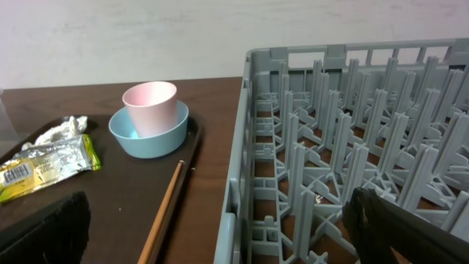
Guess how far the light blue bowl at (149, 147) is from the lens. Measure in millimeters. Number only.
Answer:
360
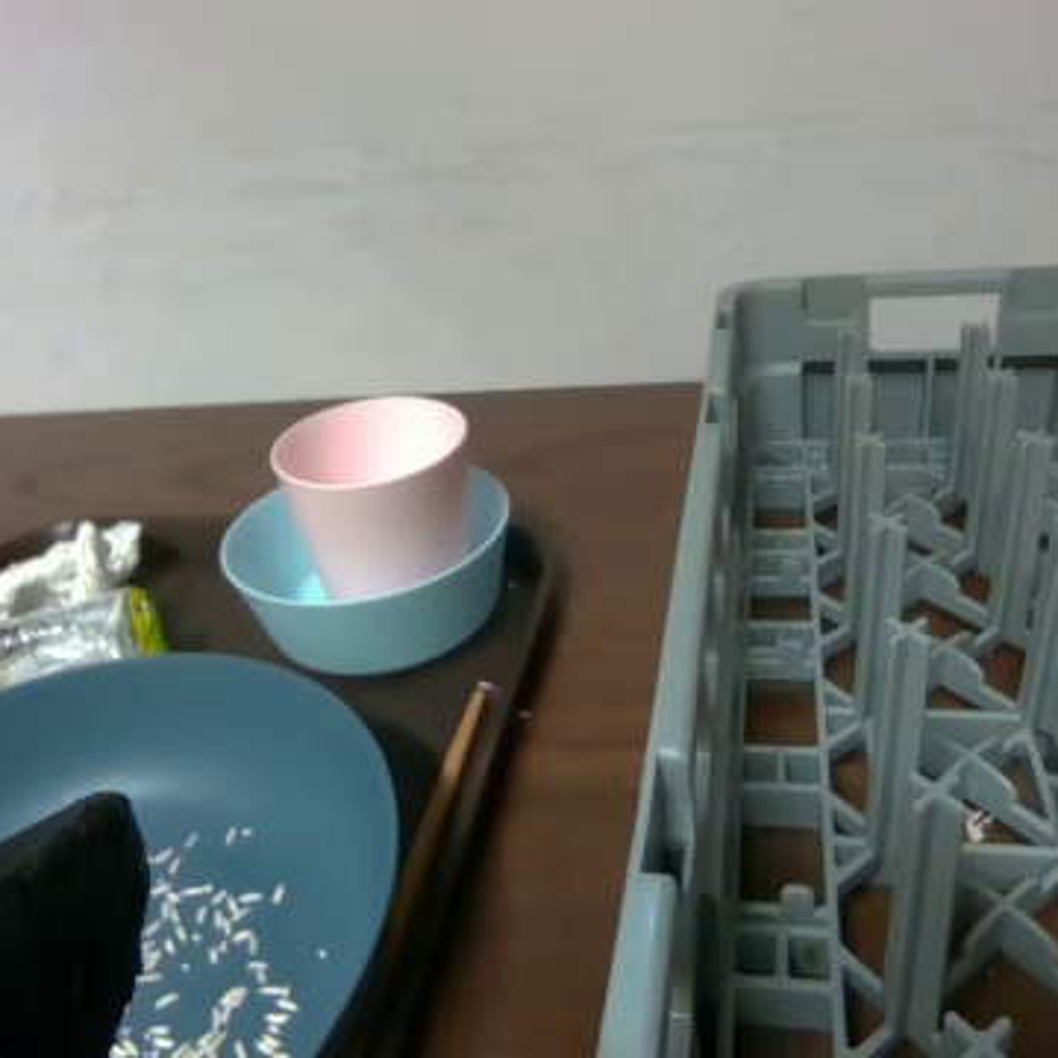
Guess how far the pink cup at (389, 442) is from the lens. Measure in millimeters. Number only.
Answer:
391
